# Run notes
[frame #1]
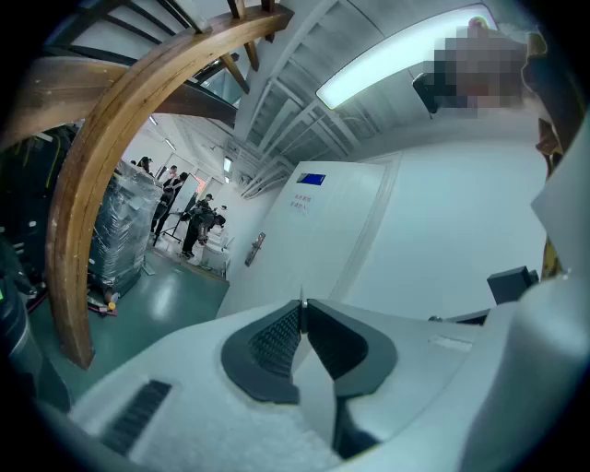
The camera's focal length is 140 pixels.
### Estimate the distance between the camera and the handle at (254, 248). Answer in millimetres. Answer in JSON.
{"answer_mm": 1258}

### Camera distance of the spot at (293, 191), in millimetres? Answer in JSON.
{"answer_mm": 1275}

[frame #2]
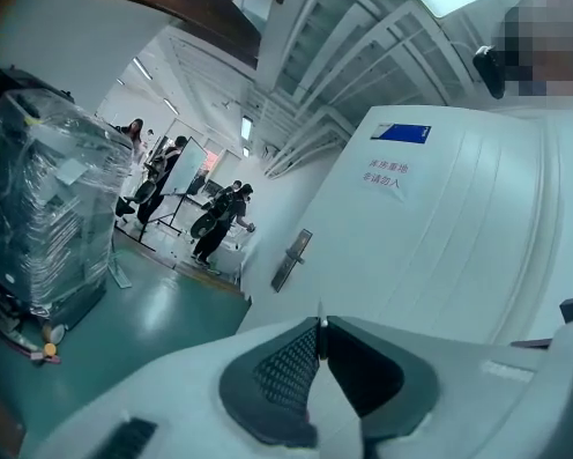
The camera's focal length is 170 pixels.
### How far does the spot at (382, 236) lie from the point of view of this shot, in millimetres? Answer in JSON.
{"answer_mm": 570}

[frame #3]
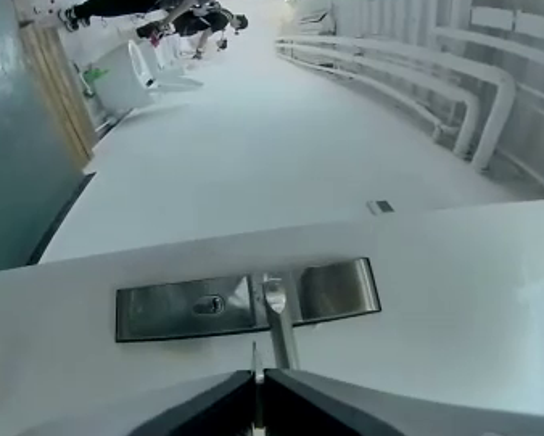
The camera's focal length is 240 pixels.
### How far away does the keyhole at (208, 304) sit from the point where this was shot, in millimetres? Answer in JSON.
{"answer_mm": 253}

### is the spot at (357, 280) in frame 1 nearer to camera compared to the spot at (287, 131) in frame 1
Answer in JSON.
{"answer": true}

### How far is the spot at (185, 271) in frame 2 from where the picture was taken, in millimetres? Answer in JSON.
{"answer_mm": 2186}

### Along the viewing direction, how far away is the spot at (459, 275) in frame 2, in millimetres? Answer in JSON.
{"answer_mm": 345}

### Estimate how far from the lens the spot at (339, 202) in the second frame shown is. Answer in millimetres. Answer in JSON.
{"answer_mm": 772}

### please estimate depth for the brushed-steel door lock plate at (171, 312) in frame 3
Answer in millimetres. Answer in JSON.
{"answer_mm": 247}

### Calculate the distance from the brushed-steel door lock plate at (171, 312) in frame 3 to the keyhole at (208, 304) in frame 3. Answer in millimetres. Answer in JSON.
{"answer_mm": 45}

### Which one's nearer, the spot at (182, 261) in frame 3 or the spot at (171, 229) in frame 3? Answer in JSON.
{"answer": "spot at (182, 261) in frame 3"}

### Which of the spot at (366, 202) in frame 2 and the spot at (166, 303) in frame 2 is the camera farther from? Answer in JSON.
{"answer": "spot at (166, 303) in frame 2"}

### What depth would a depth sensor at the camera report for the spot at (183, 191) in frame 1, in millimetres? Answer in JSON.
{"answer_mm": 2375}

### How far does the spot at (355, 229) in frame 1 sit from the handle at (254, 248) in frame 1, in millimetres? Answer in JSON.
{"answer_mm": 882}

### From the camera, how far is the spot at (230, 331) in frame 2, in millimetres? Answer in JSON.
{"answer_mm": 1502}

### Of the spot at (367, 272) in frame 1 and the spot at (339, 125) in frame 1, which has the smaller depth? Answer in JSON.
{"answer": "spot at (367, 272) in frame 1"}

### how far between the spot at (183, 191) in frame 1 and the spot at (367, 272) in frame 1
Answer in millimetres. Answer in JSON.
{"answer_mm": 3399}

